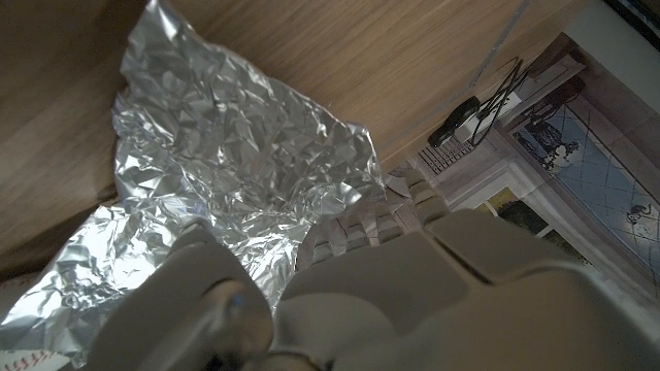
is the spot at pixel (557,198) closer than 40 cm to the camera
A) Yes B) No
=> B) No
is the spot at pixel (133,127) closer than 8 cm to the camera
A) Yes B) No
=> B) No
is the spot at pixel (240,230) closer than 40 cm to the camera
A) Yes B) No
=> A) Yes
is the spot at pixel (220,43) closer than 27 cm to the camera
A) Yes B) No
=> A) Yes
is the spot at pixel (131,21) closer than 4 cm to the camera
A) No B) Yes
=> A) No
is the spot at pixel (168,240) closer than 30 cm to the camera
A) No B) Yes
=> B) Yes
